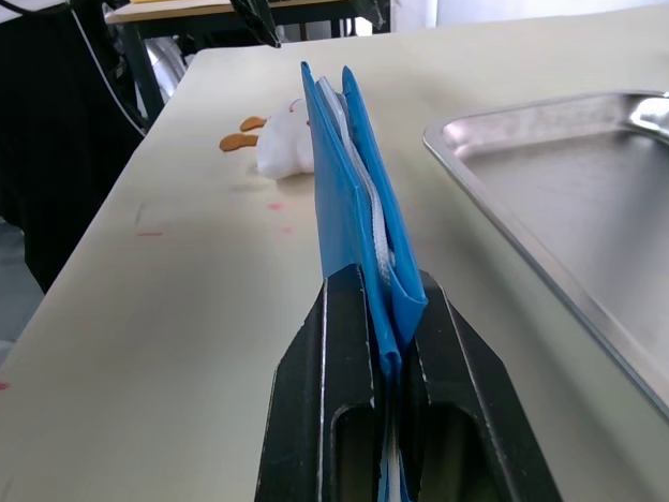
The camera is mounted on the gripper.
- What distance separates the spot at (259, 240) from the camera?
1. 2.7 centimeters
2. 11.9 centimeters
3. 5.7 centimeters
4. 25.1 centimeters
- 4
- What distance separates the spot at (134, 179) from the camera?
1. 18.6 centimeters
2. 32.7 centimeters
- 2
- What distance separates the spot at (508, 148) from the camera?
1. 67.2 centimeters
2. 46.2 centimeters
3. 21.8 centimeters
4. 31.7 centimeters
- 4
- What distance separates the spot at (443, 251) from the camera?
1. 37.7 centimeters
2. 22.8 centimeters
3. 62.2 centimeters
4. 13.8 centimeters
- 2
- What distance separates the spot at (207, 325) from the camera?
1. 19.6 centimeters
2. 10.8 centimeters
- 1
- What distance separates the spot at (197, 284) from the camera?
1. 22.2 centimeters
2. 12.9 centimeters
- 1
